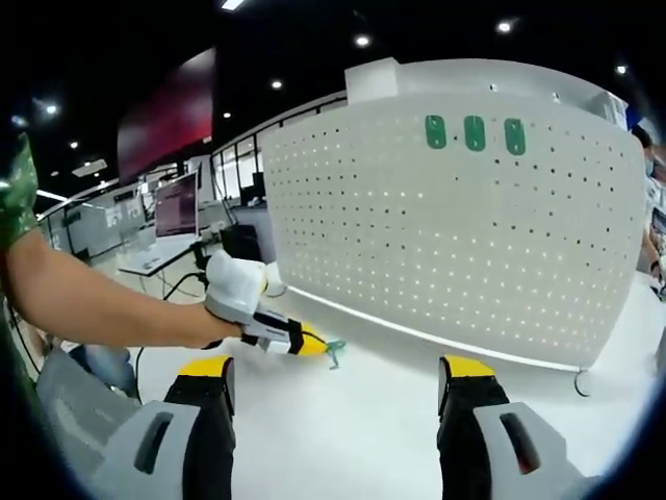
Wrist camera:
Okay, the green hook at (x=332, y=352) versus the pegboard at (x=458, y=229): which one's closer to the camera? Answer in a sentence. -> Between the pegboard at (x=458, y=229) and the green hook at (x=332, y=352), the nearer to the camera turns out to be the pegboard.
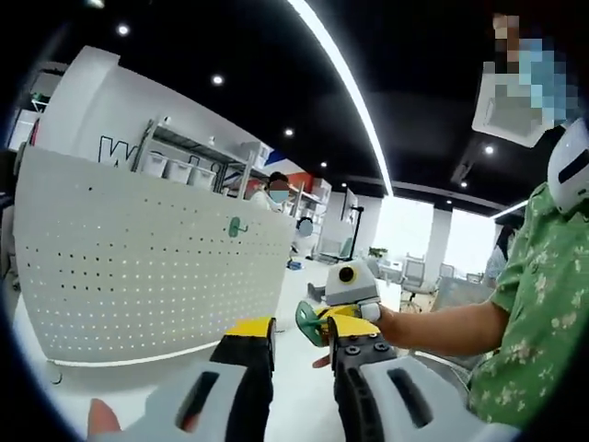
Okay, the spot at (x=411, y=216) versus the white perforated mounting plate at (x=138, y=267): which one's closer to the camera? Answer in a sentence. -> Between the white perforated mounting plate at (x=138, y=267) and the spot at (x=411, y=216), the nearer to the camera turns out to be the white perforated mounting plate at (x=138, y=267).
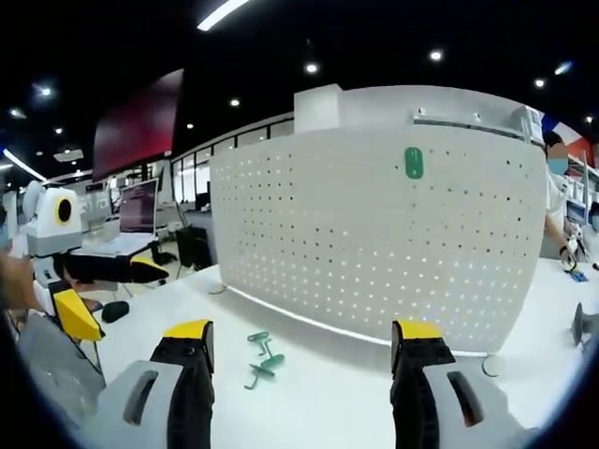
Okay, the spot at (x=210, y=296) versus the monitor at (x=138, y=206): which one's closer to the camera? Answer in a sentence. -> Between the monitor at (x=138, y=206) and the spot at (x=210, y=296), the nearer to the camera turns out to be the spot at (x=210, y=296).
